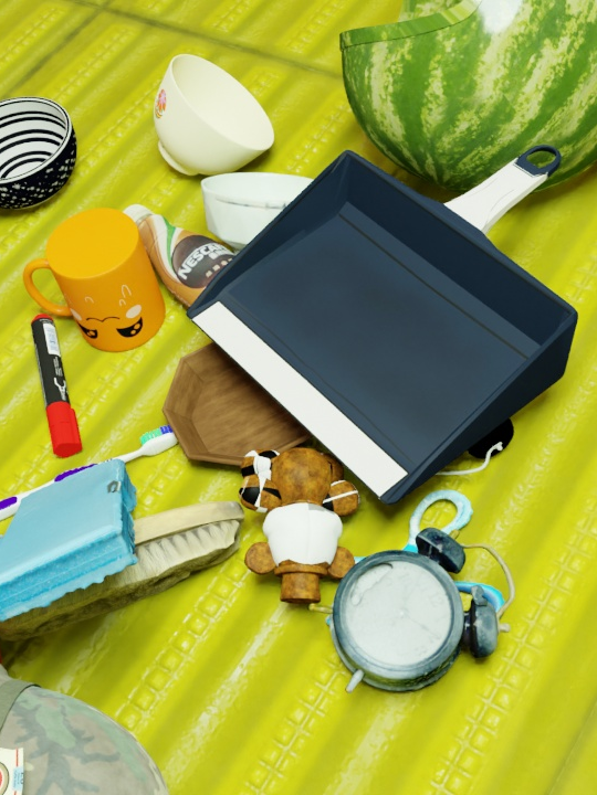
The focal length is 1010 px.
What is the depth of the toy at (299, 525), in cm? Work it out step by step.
Edges: (298, 446), (298, 603)
Real size ~ 10.9 cm
Size in pixels = 603 - 446 = 157 px
Depth = focal length * real size / size in pixels = 1010 * 10.9 / 157 = 70.1 cm
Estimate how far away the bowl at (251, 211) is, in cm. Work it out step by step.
Edges: (201, 181), (311, 181)
Real size ~ 9.5 cm
Size in pixels = 311 - 201 = 110 px
Depth = focal length * real size / size in pixels = 1010 * 9.5 / 110 = 87.2 cm
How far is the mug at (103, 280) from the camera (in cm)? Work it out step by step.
Edges: (48, 237), (161, 325)
Real size ~ 12.1 cm
Size in pixels = sqrt((161 - 48)**2 + (325 - 237)**2) = 143 px
Depth = focal length * real size / size in pixels = 1010 * 12.1 / 143 = 85.5 cm
